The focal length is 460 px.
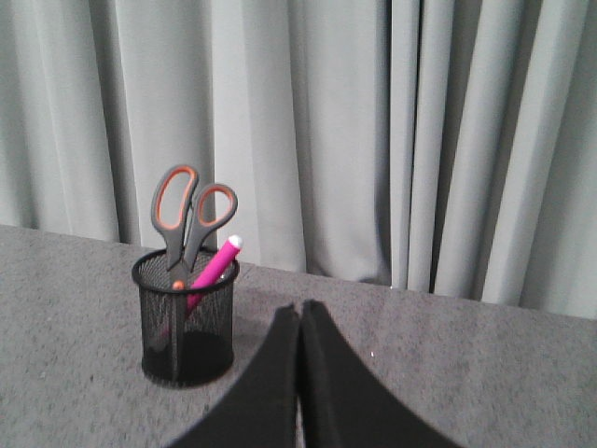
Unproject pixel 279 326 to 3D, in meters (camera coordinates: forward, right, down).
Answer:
(0.098, -0.005, 0.024)

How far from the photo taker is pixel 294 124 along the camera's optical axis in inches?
22.82

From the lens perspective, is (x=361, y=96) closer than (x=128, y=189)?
Yes

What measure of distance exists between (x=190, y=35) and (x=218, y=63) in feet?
0.195

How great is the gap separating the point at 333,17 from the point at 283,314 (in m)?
0.508

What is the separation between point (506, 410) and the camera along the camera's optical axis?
0.387 m

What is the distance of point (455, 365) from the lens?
44.1cm

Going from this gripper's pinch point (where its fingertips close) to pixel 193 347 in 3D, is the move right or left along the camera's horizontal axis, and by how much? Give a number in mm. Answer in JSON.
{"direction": "left", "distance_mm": 94}

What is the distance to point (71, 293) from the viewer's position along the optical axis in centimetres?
52.7

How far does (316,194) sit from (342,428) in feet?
1.848

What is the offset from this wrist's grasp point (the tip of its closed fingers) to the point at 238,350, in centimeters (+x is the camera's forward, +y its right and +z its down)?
(32.7, -6.2, 10.0)

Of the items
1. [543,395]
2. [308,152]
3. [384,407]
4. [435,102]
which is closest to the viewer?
[384,407]

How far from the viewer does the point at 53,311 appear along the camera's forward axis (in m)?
0.491

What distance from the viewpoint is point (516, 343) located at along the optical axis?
48.2cm

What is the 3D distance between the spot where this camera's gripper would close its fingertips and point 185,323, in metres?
0.288

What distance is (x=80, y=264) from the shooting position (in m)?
0.595

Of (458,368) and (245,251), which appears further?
(245,251)

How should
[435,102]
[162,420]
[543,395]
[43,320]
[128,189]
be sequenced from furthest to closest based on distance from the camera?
[128,189], [435,102], [43,320], [543,395], [162,420]

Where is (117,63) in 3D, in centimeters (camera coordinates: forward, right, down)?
(62.6, -25.1, -20.4)

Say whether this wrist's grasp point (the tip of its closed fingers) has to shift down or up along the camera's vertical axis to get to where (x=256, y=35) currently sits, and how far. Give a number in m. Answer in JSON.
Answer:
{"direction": "up", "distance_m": 0.238}

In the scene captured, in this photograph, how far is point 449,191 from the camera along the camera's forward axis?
0.575 meters

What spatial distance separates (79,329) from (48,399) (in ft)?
0.324

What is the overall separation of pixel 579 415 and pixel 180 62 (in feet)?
1.863

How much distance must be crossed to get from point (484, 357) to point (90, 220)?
55.9 centimetres

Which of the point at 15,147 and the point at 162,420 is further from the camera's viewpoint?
the point at 15,147

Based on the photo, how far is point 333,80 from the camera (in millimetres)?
567

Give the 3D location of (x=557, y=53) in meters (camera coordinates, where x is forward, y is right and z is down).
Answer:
(0.477, 0.264, -0.166)
